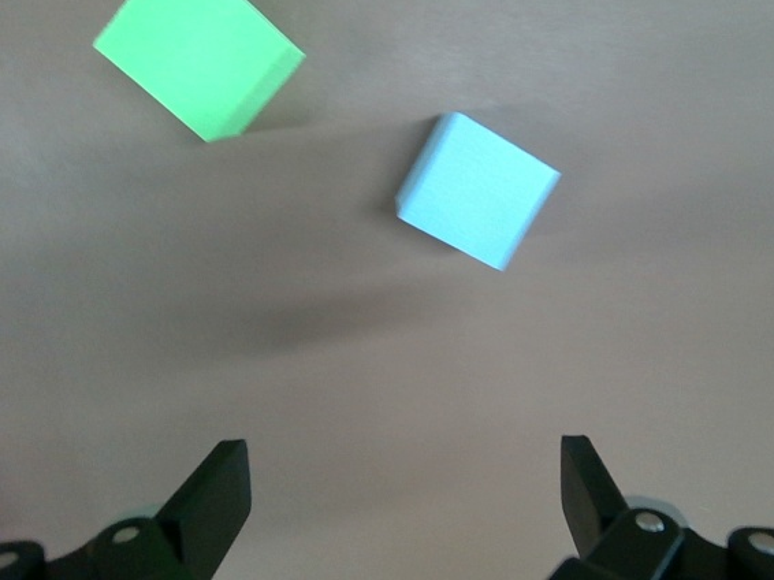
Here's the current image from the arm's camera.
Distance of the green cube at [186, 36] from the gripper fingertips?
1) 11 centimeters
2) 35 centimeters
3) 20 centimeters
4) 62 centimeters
3) 20 centimeters
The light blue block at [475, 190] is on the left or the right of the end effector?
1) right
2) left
1) right
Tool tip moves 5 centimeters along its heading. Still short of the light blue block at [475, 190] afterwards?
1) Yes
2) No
1) Yes
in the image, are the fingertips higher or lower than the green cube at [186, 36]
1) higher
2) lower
2) lower
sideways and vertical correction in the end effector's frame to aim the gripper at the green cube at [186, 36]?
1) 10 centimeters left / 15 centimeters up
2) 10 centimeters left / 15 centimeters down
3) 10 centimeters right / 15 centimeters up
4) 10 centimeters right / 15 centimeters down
1) 10 centimeters left / 15 centimeters up
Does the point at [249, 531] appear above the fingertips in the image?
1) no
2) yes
1) no
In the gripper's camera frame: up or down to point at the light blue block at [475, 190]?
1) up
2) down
1) up
